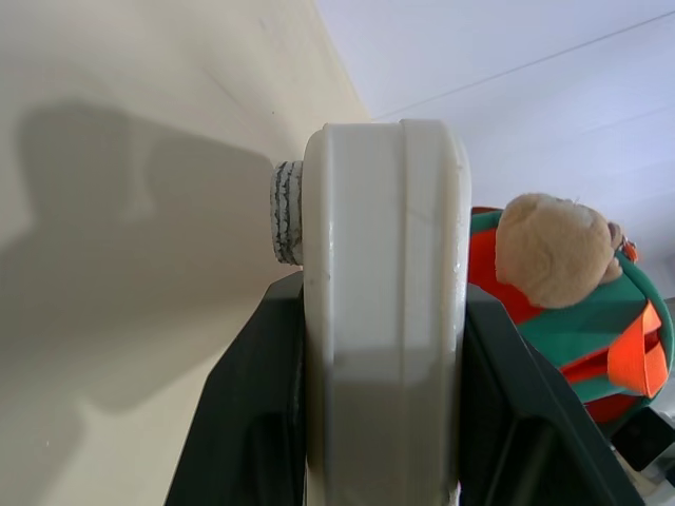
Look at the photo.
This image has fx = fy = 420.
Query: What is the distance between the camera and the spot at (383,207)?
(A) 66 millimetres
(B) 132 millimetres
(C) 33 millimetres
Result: A
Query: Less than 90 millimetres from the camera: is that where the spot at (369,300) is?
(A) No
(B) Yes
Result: B
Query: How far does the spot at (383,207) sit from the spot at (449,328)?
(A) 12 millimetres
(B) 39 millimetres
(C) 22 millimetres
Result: C
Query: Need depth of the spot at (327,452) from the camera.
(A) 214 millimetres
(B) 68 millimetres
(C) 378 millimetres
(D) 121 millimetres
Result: B
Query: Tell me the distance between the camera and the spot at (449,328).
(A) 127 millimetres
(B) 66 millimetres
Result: B
